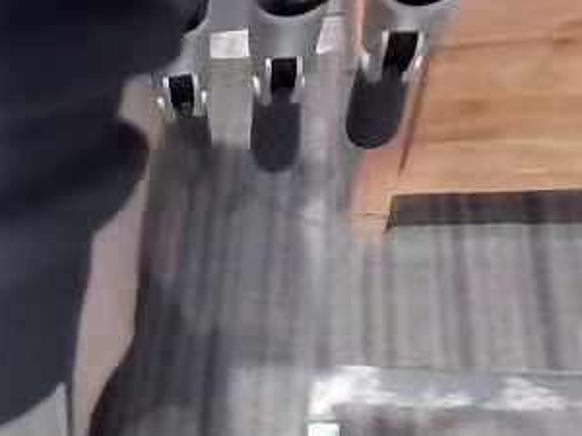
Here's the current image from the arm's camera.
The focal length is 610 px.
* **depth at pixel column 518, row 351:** 26.5 inches.
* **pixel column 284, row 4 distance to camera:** 6.4 inches.
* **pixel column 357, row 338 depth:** 26.4 inches.
